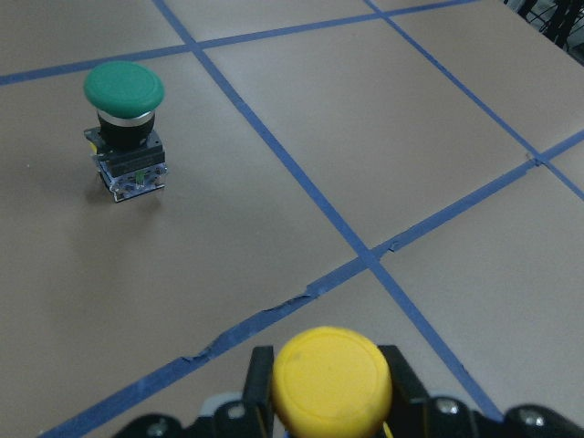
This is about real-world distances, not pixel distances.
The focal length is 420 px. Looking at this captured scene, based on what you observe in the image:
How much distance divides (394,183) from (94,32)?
10.80 inches

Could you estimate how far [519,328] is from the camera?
0.287 m

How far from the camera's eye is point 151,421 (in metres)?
0.104

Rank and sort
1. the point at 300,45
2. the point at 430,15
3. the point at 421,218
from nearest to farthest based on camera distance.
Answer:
the point at 421,218, the point at 300,45, the point at 430,15

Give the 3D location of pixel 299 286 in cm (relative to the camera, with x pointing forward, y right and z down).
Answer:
(26.3, 0.4, 4.2)

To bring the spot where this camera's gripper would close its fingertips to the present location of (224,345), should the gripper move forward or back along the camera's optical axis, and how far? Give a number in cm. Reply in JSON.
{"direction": "forward", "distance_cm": 7.1}

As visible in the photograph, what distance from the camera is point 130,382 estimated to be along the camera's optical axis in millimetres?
209

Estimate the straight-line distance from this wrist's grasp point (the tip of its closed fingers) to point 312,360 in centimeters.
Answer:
2.7

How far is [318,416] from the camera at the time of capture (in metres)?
0.124

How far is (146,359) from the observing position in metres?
0.217

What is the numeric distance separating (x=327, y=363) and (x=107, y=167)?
0.587ft

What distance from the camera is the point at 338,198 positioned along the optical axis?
31.3 cm

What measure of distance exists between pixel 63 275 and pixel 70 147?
9.4 centimetres

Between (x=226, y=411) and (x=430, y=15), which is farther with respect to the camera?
(x=430, y=15)

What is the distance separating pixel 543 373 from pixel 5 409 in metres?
0.302

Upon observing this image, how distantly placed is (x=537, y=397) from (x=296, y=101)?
27.7cm

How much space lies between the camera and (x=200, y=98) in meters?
0.336

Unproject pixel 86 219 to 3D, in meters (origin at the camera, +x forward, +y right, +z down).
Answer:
(0.252, -0.123, 0.000)

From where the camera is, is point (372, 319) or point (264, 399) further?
point (372, 319)

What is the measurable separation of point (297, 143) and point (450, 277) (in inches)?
5.94

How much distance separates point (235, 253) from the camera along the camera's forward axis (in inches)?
10.44

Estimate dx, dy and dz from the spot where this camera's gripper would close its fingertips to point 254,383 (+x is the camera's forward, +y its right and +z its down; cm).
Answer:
(-3.1, -2.4, -0.7)

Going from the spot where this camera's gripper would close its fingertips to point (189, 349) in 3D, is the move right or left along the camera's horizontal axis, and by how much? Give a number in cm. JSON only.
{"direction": "left", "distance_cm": 6.7}

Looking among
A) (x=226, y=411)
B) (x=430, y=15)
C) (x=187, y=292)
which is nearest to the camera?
(x=226, y=411)

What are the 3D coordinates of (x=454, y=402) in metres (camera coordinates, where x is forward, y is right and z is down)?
(0.114, 0.043, 0.050)

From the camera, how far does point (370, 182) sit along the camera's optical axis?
331 millimetres

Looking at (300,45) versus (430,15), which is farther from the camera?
(430,15)
